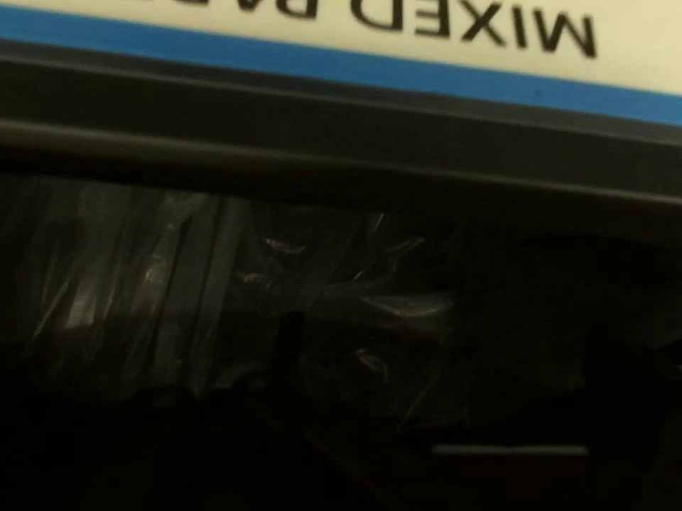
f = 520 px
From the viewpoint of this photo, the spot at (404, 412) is 18.6 inches away.
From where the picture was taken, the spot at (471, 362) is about 18.0 inches away.
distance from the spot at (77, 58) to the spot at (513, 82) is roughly 4.4 inches
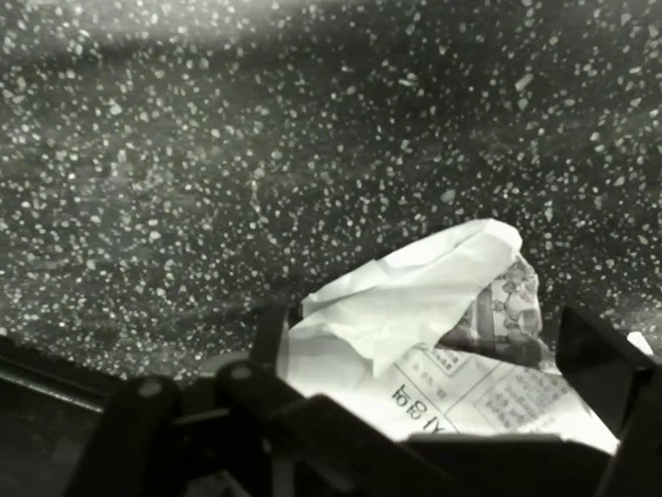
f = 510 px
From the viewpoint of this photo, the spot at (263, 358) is 4.9 inches away.
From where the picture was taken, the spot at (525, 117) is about 6.0 inches away.
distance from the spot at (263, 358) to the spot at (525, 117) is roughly 4.1 inches
